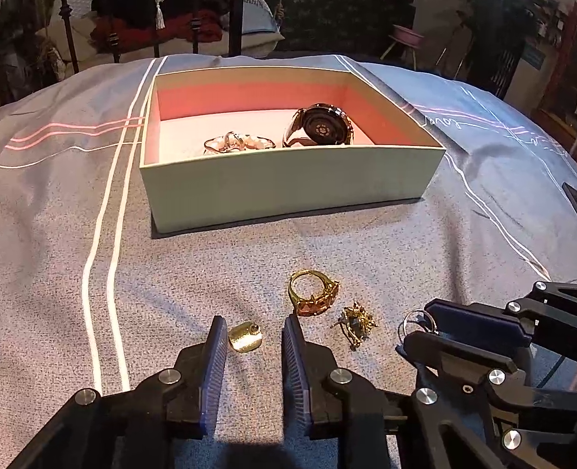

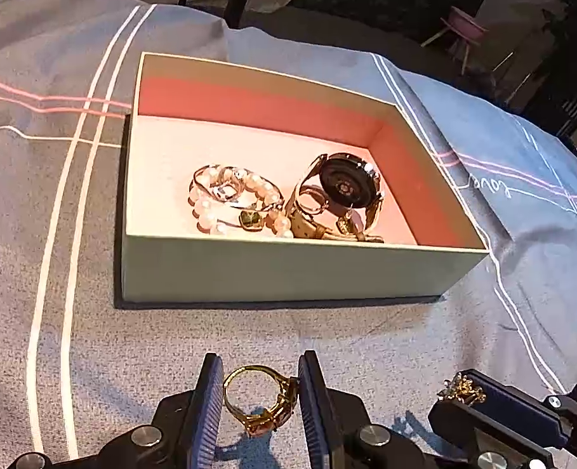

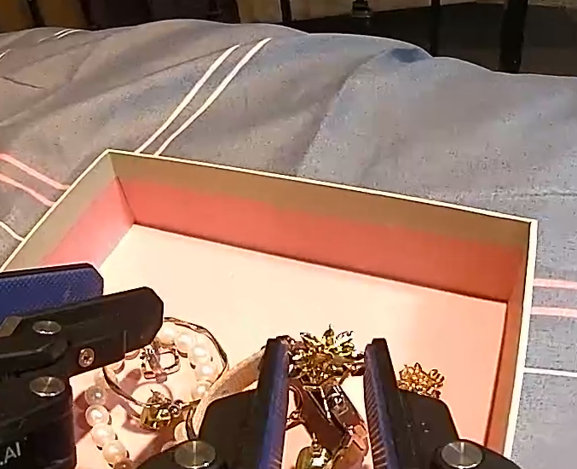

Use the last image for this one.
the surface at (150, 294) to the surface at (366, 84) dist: 0.228 meters
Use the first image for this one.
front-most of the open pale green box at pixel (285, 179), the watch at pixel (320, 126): The open pale green box
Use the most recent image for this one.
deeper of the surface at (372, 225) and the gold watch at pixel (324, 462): The surface at (372, 225)
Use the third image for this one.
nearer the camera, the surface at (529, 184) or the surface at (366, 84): The surface at (529, 184)
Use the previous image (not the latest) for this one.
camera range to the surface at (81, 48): 0.260 meters
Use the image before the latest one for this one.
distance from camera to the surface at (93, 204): 0.186 meters
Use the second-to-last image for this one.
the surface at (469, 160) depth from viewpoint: 0.383 meters
